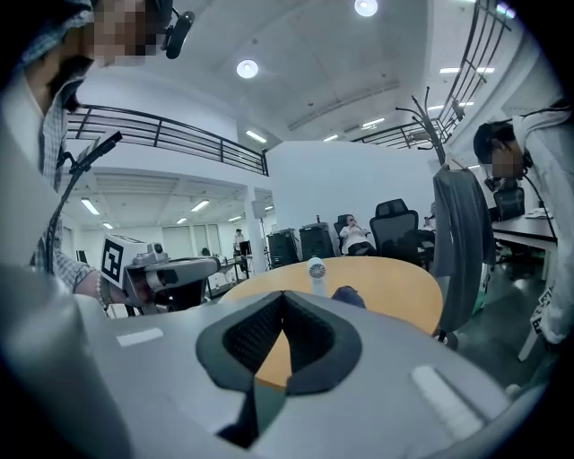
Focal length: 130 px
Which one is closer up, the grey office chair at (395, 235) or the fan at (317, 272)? The fan
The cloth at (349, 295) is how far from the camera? Around 1.1 feet
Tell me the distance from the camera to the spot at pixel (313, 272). Around 1.2 feet
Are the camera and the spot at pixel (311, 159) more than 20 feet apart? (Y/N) N
